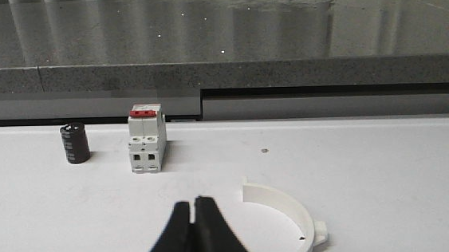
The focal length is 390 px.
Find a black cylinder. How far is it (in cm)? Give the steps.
Location: (75, 143)
Edges: (71, 123), (79, 163)
Apparent span = √((79 - 71)² + (163 - 123)²) = 41 px
Real span ≈ 5.3 cm
Depth = focal length × real span / apparent span = 390 × 5.3 / 41 = 50.4 cm
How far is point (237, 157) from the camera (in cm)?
49.9
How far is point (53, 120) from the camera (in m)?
0.610
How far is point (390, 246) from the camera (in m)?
0.352
